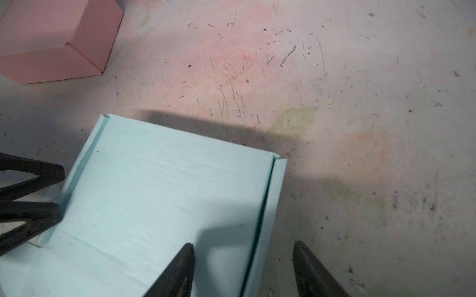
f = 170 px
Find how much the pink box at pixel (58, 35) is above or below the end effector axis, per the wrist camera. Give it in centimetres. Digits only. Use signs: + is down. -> -11.6
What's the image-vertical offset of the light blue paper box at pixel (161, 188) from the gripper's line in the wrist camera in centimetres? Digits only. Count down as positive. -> -1.7
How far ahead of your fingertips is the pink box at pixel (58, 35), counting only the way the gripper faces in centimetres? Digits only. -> 16.9
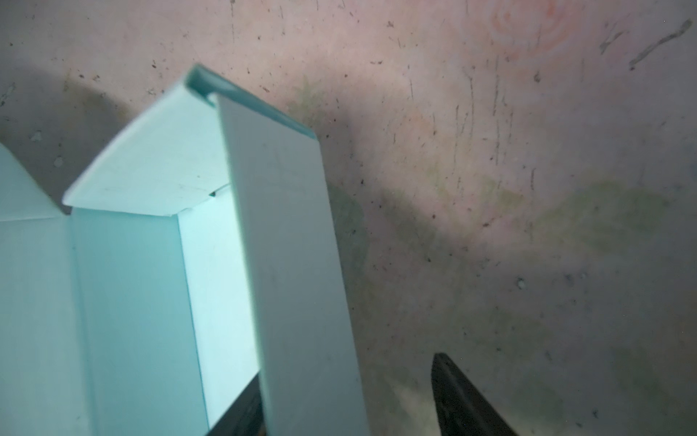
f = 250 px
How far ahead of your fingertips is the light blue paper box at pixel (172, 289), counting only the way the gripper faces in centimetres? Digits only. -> 4.3
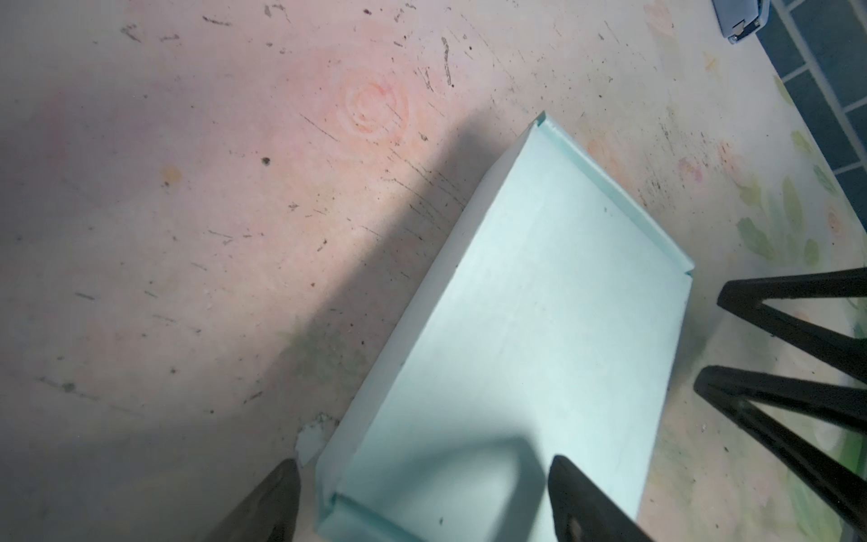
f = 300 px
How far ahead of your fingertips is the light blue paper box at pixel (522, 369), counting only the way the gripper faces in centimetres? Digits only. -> 2.0
